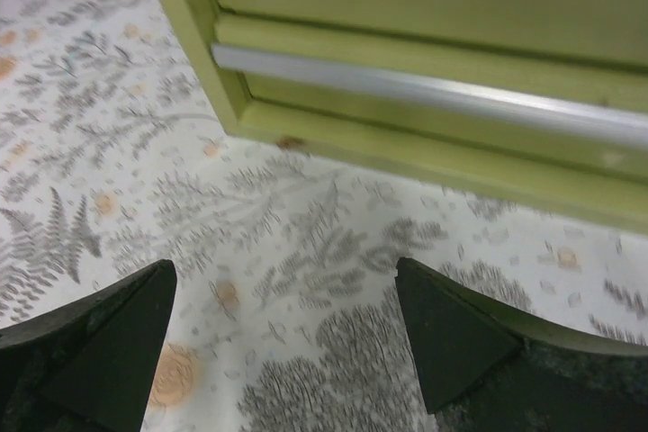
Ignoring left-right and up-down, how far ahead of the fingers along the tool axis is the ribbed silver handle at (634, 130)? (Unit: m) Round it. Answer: 0.03
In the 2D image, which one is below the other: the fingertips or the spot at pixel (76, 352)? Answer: the spot at pixel (76, 352)
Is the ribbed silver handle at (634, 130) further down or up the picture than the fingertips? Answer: up
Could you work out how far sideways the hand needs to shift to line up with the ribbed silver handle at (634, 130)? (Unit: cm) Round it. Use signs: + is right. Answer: +13
